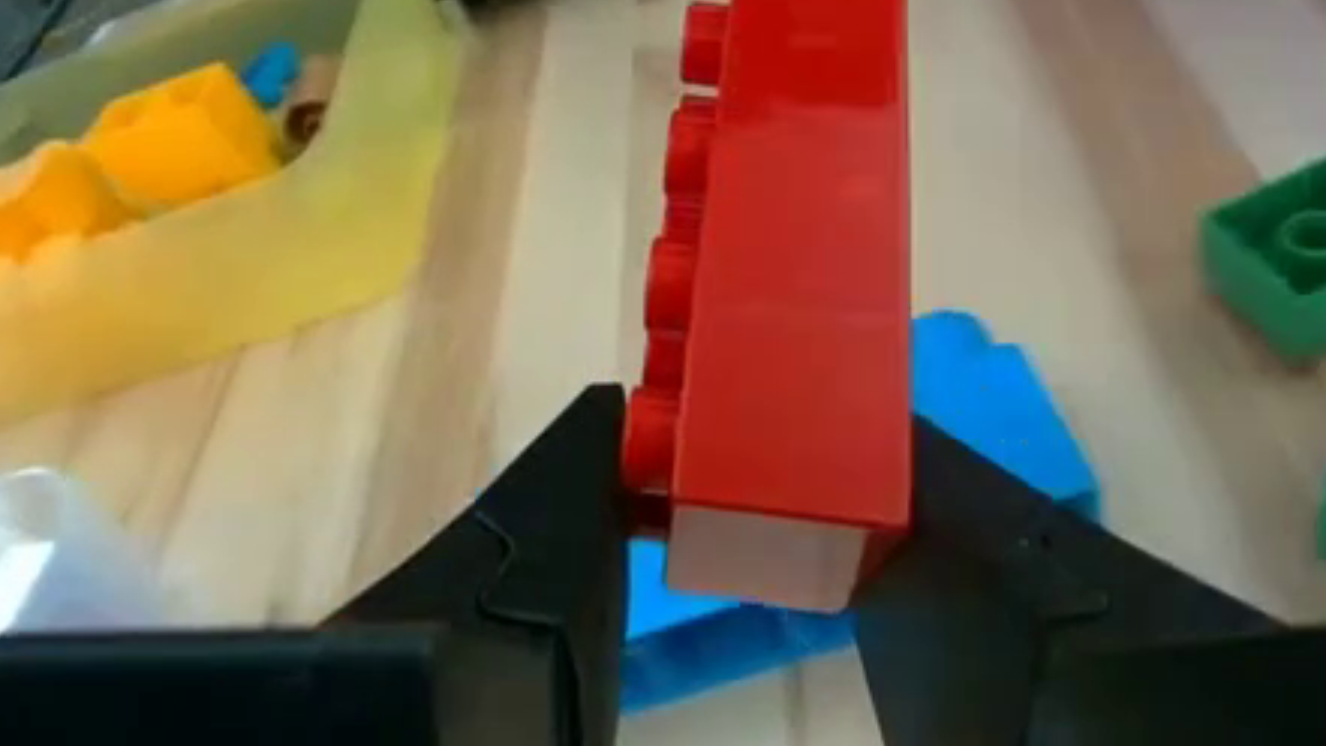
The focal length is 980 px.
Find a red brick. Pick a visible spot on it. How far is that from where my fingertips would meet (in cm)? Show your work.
Where the fingertips would meet: pixel (739, 438), depth ≈ 11.0 cm
Red brick: pixel (795, 260), depth ≈ 9.0 cm
Forward = object depth - fingertip depth = 9.0 - 11.0 = -2.0 cm
Right of the fingertips ≈ 0.3 cm
Down from the fingertips ≈ -2.0 cm
Straight-line distance = sqrt(forward^2 + right^2 + down^2) = sqrt((-2.0)^2 + 0.3^2 + (-2.0)^2) = 2.8 cm
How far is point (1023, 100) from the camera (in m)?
0.295
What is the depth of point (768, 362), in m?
0.085
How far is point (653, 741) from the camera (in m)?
0.207
